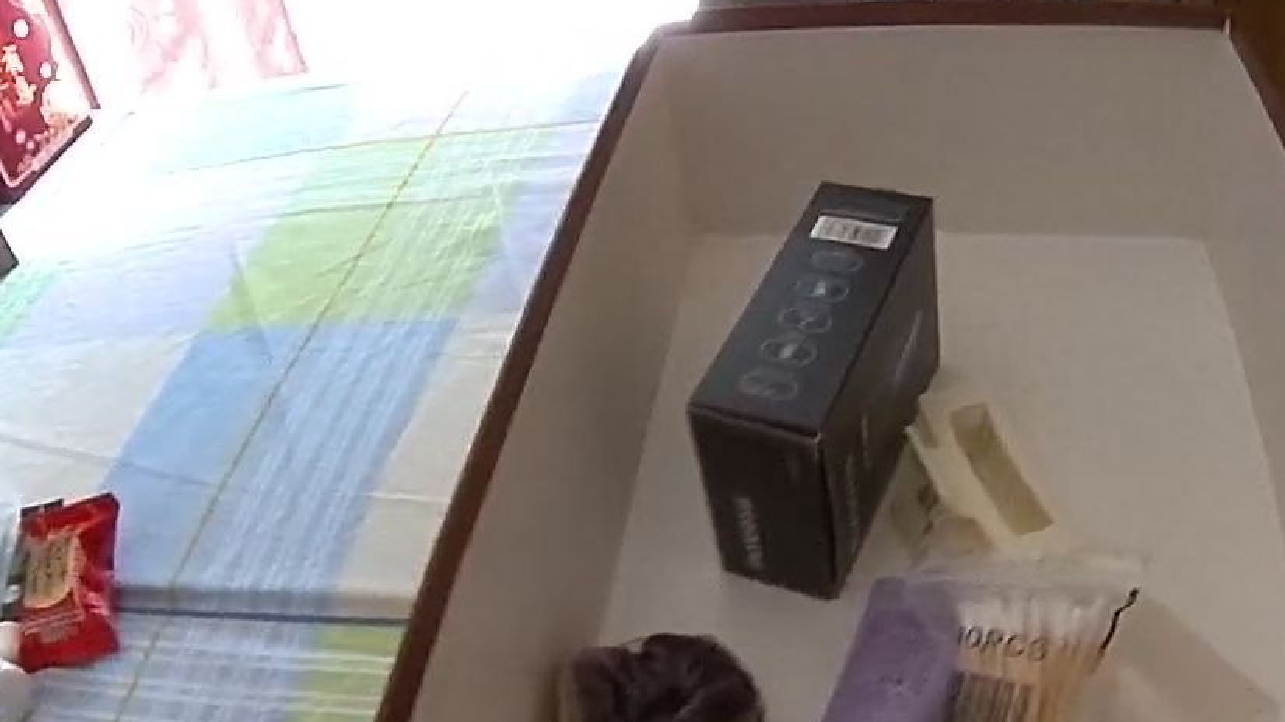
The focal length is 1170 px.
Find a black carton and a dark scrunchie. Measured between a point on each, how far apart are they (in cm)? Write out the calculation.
Black carton: at (817, 410), depth ≈ 33.2 cm
Dark scrunchie: at (661, 697), depth ≈ 33.4 cm
Offset in the image plane ≈ 9.4 cm
Depth offset = 33.4 - 33.2 = 0.2 cm
Straight-line distance = sqrt(offset in the image plane^2 + depth offset^2) = sqrt(9.4^2 + 0.2^2) = 9.4 cm
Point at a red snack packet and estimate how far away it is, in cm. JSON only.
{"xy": [70, 581], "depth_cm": 43.6}
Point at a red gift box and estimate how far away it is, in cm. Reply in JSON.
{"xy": [8, 75], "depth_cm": 70.3}
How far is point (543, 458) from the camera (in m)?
0.337
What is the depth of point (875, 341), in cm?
35.9
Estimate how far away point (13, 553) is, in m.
0.470
